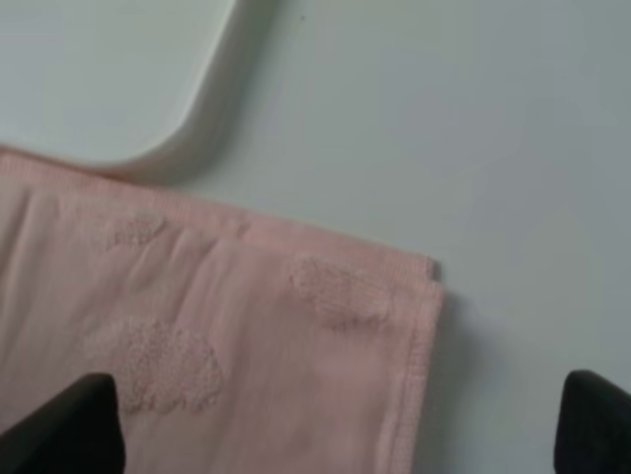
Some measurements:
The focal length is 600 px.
How far does the pink towel at column 274, row 355 lie from the point of view of this shot in inches? Round it. Answer in JSON. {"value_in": 8}
Gripper needs to go left or right to reach the pink towel at column 274, row 355? Answer in JSON. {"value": "left"}
